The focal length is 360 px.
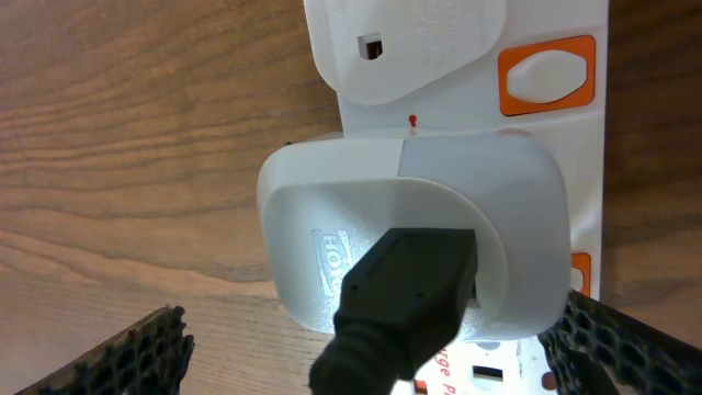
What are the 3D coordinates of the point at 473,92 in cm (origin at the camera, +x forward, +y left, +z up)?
(8.6, -3.0, 2.5)

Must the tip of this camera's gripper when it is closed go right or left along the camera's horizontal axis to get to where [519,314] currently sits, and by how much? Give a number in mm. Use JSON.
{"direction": "right", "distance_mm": 33}

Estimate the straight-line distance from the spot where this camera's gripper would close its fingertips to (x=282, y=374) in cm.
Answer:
11.7

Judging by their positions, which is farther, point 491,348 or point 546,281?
point 491,348

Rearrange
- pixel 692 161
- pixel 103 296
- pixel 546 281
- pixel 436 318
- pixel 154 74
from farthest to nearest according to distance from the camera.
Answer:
pixel 103 296 → pixel 154 74 → pixel 692 161 → pixel 546 281 → pixel 436 318

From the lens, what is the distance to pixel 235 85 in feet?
0.469

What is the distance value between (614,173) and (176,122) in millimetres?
168

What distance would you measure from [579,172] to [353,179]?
5.8cm

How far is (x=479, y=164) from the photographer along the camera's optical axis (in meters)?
0.065

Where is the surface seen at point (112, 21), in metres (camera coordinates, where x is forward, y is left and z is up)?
(0.157, 0.105, 0.078)

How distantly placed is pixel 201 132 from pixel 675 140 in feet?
0.544

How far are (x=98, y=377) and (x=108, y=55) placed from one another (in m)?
0.154

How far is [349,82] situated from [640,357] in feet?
0.275

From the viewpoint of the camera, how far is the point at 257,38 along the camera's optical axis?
0.133m

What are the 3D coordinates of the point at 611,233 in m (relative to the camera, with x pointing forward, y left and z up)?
(0.107, -0.080, -0.011)

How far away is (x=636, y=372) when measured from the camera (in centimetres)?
6.1

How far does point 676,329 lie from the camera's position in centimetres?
11.1

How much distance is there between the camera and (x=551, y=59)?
8.0cm

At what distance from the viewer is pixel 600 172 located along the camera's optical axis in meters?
0.087

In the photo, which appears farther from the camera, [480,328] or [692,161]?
[692,161]

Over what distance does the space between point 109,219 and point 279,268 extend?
6.60 inches

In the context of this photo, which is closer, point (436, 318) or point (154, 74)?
point (436, 318)

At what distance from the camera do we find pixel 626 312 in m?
0.114

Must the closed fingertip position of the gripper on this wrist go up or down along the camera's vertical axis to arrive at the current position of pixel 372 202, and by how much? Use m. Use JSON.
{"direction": "up", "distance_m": 0.034}

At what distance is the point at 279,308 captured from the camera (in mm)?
174

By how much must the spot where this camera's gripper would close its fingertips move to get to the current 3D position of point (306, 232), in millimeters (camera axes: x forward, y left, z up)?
(-16, 9, 27)

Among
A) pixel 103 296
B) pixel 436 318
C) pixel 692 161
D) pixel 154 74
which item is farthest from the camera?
pixel 103 296
